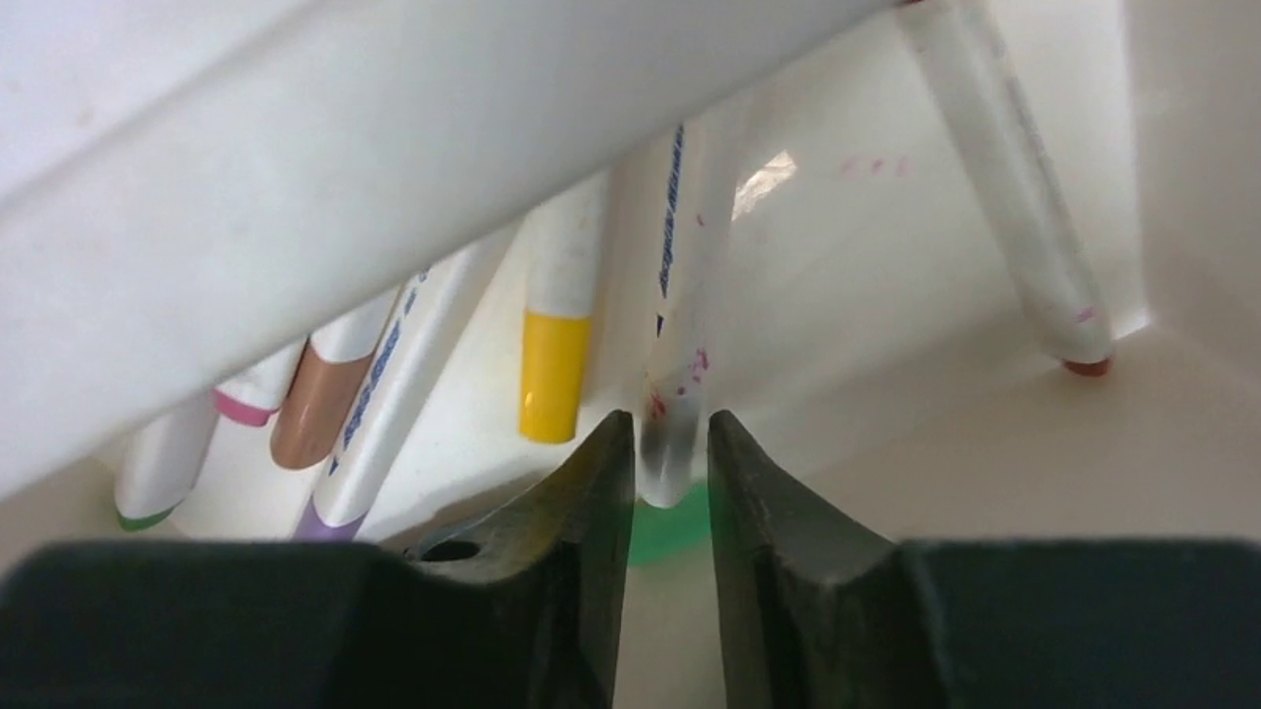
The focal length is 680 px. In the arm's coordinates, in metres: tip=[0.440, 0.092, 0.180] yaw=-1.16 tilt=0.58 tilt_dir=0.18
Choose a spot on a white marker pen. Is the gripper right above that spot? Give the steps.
White marker pen: at (1043, 244)
Going straight down, the gripper lands at: (667, 418)
Error right in the picture ≈ 0.089 m
Error up in the picture ≈ 0.036 m
Picture right, in the arm's axes = (cos(yaw), sin(yaw)) = (cos(-1.16), sin(-1.16)) = (0.399, -0.917)
Picture up, in the arm's axes = (-sin(yaw), cos(yaw)) = (0.917, 0.399)
Move = error right × picture right + error up × picture up = 0.089 × (0.399, -0.917) + 0.036 × (0.917, 0.399) = (0.069, -0.067) m
Goal = tip + move = (0.440, 0.092) + (0.069, -0.067) = (0.509, 0.025) m
Distance to move = √(0.069² + (-0.067)²) = 0.096 m
Lined up (within 0.02 m)? 0.096 ≥ 0.02, so no
